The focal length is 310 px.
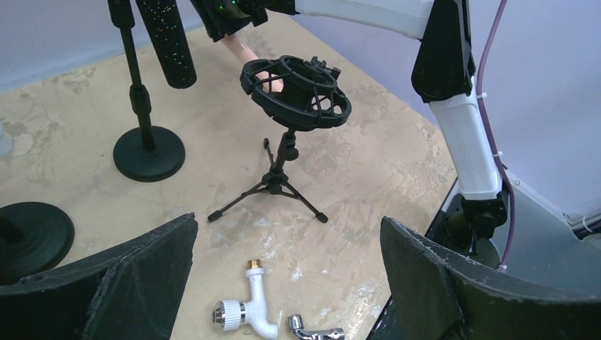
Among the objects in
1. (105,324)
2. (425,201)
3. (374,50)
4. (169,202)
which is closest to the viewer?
(105,324)

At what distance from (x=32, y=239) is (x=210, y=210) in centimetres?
22.4

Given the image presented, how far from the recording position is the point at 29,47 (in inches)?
20.38

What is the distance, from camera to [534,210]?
721 mm

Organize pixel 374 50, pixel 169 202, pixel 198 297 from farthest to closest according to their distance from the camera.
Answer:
pixel 374 50
pixel 169 202
pixel 198 297

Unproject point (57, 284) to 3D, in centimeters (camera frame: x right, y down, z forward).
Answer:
(-5.5, 2.5, 6.7)

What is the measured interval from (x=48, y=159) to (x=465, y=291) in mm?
587

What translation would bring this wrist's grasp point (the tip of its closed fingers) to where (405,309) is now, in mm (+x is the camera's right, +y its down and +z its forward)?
(45, 26, -37)

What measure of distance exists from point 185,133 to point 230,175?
120 mm

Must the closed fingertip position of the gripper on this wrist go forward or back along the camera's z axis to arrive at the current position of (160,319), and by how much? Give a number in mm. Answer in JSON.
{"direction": "back", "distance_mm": 40}

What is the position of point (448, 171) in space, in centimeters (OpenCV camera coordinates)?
(34.0, -0.2, 71.8)

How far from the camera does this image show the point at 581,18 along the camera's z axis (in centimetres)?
54.4

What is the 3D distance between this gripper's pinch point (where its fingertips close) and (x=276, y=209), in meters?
0.387

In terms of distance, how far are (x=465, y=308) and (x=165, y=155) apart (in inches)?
20.37

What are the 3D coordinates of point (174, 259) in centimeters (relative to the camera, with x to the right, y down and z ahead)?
(-5.1, 3.4, 11.9)

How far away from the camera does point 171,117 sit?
573mm

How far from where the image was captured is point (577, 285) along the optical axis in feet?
2.065

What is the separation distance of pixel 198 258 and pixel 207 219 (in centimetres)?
6.3

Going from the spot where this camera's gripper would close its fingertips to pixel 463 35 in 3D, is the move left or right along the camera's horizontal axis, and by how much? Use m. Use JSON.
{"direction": "right", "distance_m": 0.188}

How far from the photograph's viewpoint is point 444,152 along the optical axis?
29.62 inches

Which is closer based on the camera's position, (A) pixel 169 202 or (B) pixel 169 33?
(B) pixel 169 33

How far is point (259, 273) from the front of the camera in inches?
17.32

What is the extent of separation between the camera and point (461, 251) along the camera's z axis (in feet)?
1.857

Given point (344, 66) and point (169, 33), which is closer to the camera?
point (169, 33)

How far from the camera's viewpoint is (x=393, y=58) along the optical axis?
0.788 metres

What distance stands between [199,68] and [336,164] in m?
0.368
